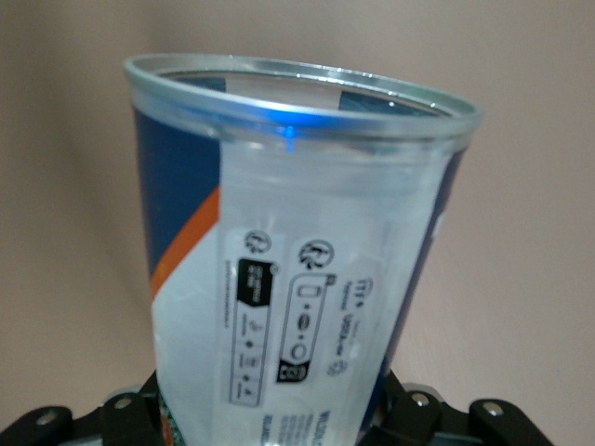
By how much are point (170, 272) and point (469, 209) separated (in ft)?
0.594

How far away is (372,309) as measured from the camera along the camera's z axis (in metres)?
0.097

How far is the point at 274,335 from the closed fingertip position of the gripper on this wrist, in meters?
0.083

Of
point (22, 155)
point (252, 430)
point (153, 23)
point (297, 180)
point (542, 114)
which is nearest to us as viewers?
point (297, 180)

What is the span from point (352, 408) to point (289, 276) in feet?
0.176

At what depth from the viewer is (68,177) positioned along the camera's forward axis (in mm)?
245

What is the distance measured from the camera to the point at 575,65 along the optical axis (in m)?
0.199

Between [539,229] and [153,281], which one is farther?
[539,229]

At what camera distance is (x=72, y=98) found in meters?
0.239

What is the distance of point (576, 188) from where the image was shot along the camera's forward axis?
0.204 metres

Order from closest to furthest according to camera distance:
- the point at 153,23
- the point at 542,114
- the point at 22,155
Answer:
the point at 542,114 < the point at 153,23 < the point at 22,155

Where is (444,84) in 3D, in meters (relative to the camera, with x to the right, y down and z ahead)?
(0.084, -0.082, 0.207)

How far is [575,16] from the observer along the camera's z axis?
7.73 inches

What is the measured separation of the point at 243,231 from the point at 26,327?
26.9cm

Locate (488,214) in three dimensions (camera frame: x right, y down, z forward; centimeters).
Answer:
(11.1, -0.6, 21.1)

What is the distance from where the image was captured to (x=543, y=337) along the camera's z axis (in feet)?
0.698

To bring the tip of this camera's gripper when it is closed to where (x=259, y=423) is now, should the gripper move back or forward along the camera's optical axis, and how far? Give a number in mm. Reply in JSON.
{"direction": "back", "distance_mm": 66}

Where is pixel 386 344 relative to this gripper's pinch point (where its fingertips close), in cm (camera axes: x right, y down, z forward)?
(3.8, -2.2, -5.0)

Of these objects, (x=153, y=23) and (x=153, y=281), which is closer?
(x=153, y=281)

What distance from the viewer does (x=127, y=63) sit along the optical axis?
20.3 centimetres

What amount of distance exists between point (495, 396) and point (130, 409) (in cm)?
20.9

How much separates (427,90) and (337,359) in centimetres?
16.6

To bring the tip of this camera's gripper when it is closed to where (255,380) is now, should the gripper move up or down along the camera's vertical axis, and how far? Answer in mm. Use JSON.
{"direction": "up", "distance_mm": 19}

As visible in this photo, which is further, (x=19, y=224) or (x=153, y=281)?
(x=19, y=224)

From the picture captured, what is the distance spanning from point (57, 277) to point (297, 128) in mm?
255

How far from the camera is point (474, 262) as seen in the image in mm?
214

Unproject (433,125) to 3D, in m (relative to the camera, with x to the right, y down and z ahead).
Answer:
(0.038, -0.028, 0.101)
